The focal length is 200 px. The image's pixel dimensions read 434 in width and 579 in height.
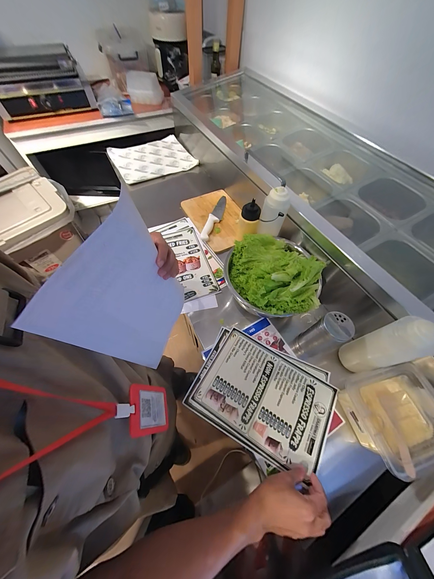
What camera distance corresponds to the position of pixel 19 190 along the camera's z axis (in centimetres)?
96.9

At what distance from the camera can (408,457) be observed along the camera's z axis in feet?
1.131

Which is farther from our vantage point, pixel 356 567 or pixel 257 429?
pixel 257 429

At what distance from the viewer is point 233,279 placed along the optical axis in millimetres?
546

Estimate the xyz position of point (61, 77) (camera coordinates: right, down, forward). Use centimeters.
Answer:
(-74.7, -101.8, 94.7)

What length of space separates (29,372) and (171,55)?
177.8 centimetres

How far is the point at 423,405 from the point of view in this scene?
402mm

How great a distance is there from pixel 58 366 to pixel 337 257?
1.934ft

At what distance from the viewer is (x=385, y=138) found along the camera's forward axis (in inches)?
42.03

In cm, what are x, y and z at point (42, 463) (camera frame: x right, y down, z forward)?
(-14.7, 14.6, 16.6)

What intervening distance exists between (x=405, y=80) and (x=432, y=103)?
0.196 m

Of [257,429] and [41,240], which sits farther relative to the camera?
[41,240]

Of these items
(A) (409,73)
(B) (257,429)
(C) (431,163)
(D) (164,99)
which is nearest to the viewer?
(B) (257,429)

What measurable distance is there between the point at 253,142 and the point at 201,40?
0.865 meters

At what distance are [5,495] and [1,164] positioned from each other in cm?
155.5

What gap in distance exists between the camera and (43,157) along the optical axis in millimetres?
1159

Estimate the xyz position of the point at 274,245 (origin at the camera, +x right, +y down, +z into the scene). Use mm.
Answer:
(166, -128, 572)

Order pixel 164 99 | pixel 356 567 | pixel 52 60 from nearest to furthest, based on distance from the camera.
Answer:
pixel 356 567 → pixel 52 60 → pixel 164 99

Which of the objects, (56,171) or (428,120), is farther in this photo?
(56,171)

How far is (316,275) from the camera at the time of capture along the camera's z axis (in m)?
0.490

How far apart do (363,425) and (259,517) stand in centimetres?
26.2

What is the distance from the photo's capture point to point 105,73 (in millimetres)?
1189

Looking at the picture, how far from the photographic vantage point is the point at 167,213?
1.053m
